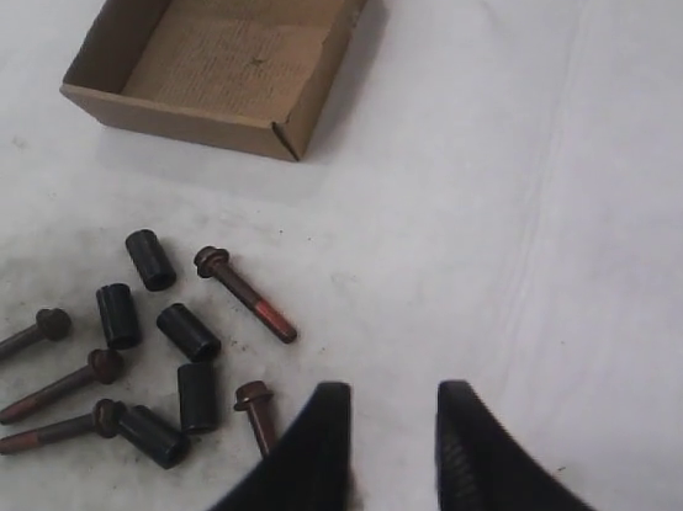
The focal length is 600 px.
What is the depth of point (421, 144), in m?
0.360
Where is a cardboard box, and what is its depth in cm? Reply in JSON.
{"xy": [186, 118], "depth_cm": 35.9}
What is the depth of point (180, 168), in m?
0.386
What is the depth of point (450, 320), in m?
0.314
